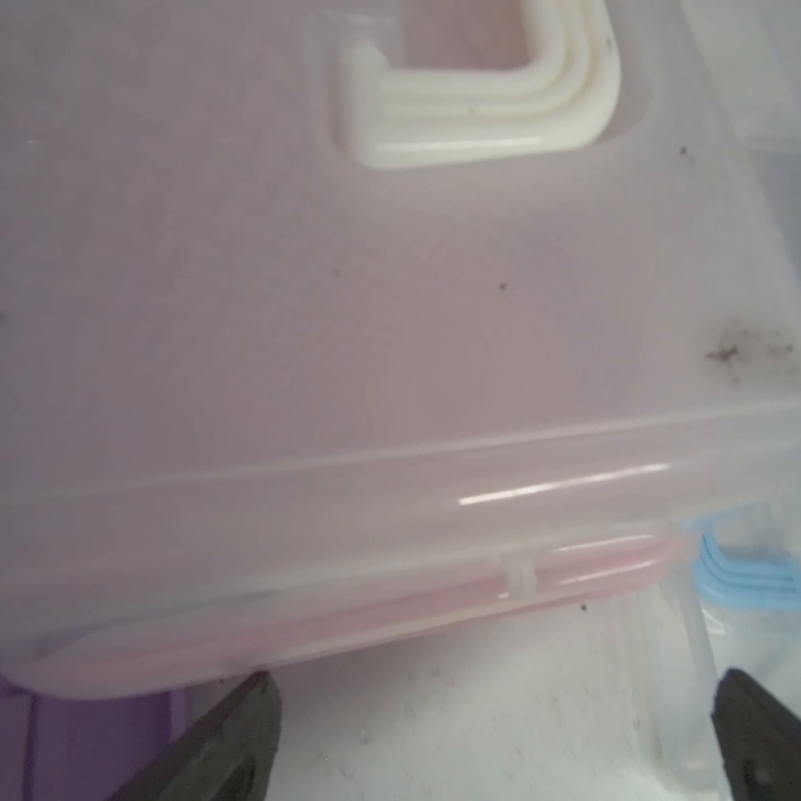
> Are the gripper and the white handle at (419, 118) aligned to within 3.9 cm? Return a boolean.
false
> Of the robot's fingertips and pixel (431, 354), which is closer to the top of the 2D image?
pixel (431, 354)
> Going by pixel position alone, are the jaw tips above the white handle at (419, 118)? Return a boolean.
false
